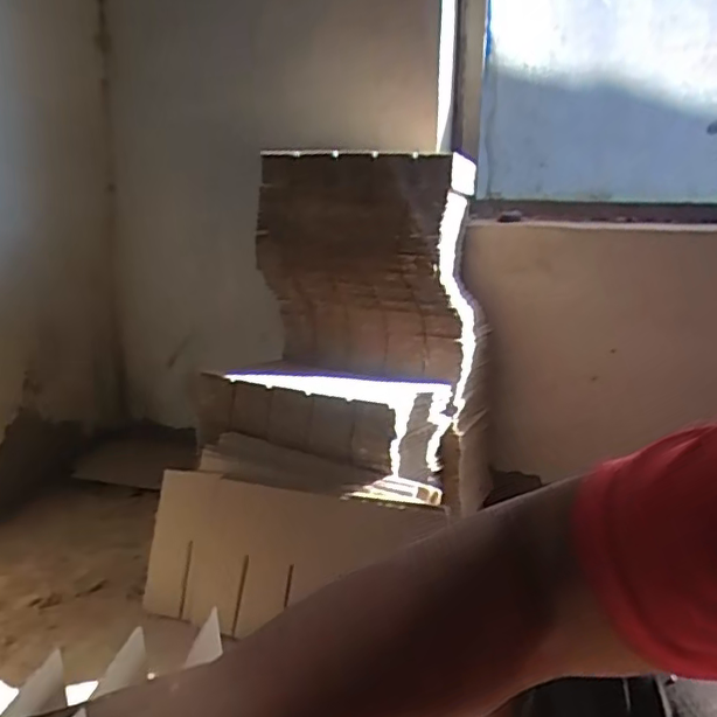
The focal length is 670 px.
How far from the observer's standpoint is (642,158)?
105.8 cm

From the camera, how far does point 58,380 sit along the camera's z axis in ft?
4.391

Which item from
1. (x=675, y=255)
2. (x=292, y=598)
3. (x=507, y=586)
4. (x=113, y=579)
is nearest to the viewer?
(x=507, y=586)

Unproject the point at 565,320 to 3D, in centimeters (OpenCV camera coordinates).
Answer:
(33.1, -6.1, 106.9)

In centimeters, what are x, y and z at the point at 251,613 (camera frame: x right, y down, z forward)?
(-11.9, 28.5, 74.8)

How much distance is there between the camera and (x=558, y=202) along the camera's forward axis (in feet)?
3.624

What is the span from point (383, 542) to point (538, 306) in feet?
1.695

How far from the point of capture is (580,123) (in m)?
1.091

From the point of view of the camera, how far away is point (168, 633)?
2.536 ft

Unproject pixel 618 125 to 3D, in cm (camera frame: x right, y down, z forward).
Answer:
(41.4, -37.1, 106.8)

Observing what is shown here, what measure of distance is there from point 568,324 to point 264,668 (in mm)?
918

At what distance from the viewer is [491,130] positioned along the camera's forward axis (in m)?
1.145

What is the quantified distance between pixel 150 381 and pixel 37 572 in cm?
63.2

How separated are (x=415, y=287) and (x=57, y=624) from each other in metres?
0.608

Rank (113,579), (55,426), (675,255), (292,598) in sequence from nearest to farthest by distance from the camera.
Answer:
(292,598) < (113,579) < (675,255) < (55,426)

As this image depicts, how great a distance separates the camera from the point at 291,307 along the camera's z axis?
3.192ft

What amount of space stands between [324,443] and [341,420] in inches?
1.49

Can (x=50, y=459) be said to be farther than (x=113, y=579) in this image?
Yes

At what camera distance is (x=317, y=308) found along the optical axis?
0.971 meters

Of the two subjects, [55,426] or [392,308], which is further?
[55,426]

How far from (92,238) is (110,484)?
0.558 m

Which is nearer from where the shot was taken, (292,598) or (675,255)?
(292,598)

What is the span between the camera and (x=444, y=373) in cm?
90.8
